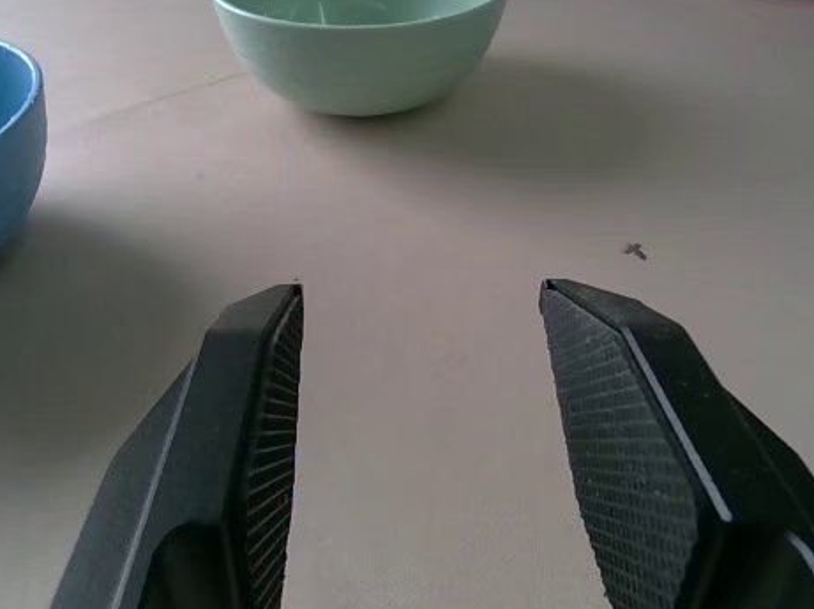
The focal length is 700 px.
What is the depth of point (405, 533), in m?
0.172
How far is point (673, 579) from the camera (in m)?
0.063
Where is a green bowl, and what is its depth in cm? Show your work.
Position in the image: (401, 43)
Edges: (221, 24), (497, 24)
Span in the image = 497 - 221 = 276 px
Actual span ≈ 11.7 cm
Distance = focal length * actual span / span in the image = 700 * 11.7 / 276 = 29.7 cm
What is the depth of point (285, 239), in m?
0.262
